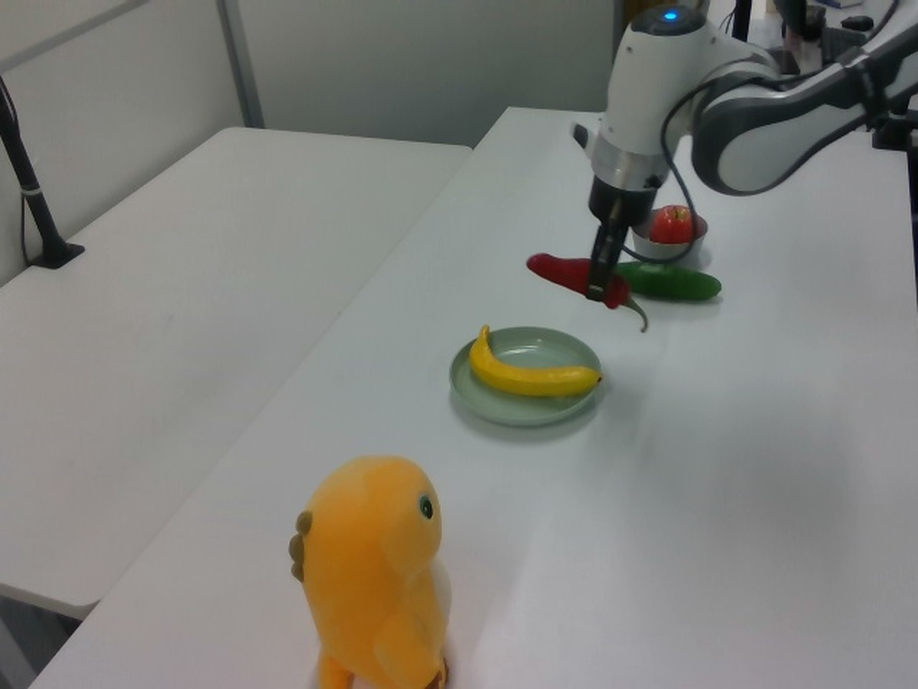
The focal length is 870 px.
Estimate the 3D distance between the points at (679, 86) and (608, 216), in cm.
17.3
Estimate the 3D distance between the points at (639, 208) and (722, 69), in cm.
17.6
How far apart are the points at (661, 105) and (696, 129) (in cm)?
5.2
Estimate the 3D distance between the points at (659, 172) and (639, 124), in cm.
6.9
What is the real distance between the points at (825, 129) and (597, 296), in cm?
35.2
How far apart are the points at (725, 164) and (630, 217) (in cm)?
17.6
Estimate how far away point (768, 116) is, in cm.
80.6
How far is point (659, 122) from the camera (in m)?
0.900
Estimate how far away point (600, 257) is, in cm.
100.7
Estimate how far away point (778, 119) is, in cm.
80.5
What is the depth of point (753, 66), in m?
0.868
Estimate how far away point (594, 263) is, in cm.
101.3
